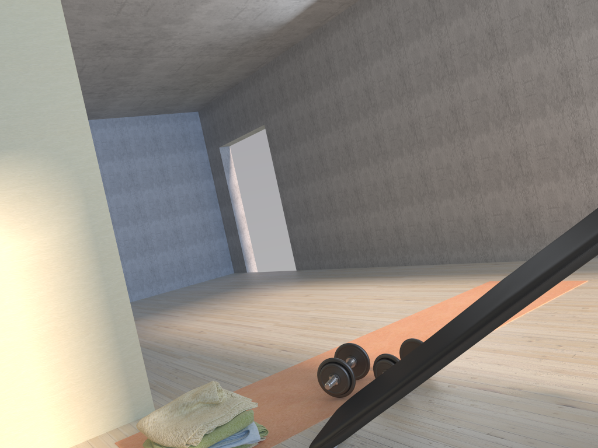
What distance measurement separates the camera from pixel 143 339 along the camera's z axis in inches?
180

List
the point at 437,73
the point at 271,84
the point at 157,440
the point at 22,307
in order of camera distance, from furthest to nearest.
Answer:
the point at 271,84 > the point at 437,73 > the point at 22,307 > the point at 157,440

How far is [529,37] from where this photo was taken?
3931mm

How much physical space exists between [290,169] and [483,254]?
296cm

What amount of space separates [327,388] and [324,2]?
13.6ft

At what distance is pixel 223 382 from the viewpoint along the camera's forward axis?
280 cm

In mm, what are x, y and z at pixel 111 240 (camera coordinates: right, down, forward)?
(-915, 79, 2532)

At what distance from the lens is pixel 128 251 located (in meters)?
7.77

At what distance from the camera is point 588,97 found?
145 inches

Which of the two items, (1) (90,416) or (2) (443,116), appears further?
(2) (443,116)

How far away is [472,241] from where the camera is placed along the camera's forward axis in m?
4.71

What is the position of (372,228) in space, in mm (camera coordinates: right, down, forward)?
(814, 55, 5754)

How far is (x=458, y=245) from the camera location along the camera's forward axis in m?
4.84

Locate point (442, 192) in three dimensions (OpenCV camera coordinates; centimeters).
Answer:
(135, -30, 488)

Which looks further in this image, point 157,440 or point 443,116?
point 443,116

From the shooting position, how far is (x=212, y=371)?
10.0 ft

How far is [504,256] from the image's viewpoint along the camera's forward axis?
14.7ft

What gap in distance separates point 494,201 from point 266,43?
125 inches

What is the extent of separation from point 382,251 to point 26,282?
13.1 ft

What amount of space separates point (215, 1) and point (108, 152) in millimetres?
3937

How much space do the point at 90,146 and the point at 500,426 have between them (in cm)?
213

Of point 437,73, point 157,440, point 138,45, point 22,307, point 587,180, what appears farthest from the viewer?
point 138,45

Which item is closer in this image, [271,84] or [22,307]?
[22,307]
